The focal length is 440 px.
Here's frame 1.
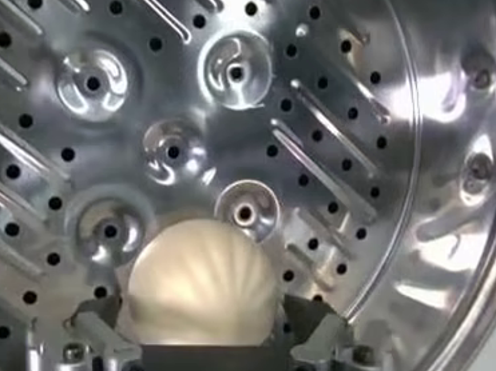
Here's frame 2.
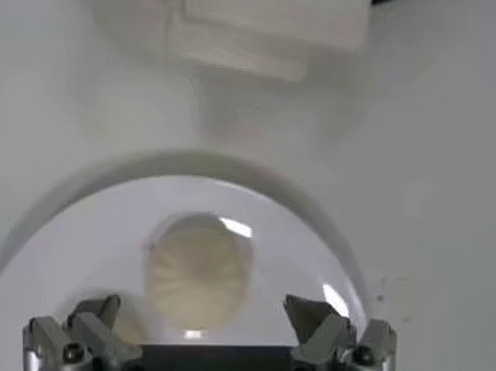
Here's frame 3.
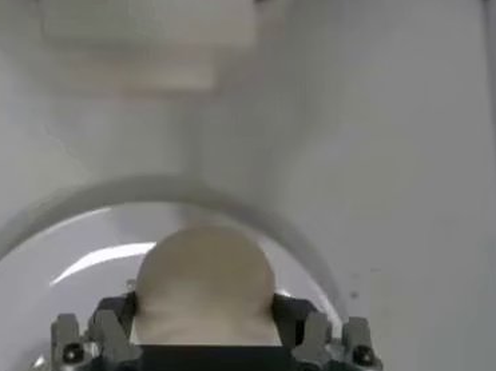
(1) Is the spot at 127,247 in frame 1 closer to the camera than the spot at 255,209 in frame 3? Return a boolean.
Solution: true
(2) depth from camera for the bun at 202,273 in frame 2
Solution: around 331 mm
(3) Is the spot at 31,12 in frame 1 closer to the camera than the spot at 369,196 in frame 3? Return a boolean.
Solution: true
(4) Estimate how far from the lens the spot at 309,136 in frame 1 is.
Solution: around 243 mm
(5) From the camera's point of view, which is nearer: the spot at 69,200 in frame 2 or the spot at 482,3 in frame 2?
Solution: the spot at 69,200 in frame 2
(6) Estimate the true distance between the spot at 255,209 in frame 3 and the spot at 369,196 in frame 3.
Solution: around 105 mm
